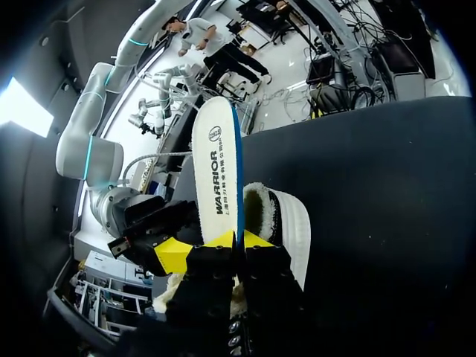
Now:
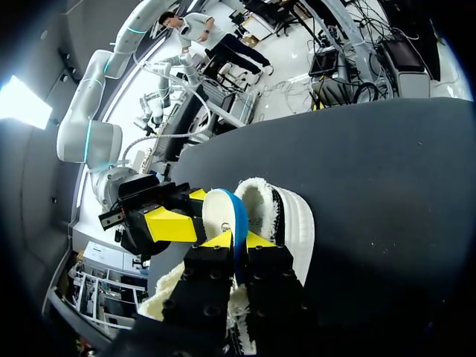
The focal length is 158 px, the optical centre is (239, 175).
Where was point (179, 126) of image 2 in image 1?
[180, 137]
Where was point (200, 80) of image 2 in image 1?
[200, 91]
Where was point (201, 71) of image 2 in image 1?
[200, 82]
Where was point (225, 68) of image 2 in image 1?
[224, 77]
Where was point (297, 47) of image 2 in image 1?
[294, 55]
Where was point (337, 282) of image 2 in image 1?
[339, 277]
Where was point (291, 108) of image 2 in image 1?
[291, 116]
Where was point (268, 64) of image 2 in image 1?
[267, 72]
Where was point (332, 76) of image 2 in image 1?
[329, 83]
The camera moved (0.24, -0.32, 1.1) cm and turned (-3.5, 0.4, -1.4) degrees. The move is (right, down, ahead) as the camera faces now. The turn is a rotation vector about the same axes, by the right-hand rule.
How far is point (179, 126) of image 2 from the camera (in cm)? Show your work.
Same point in image 1: (180, 137)
Lens distortion: too large to triangulate
Depth by eye: about 107.6 cm
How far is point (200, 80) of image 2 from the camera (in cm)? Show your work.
Same point in image 1: (200, 91)
Lens distortion: too large to triangulate
Depth by eye: about 154.9 cm
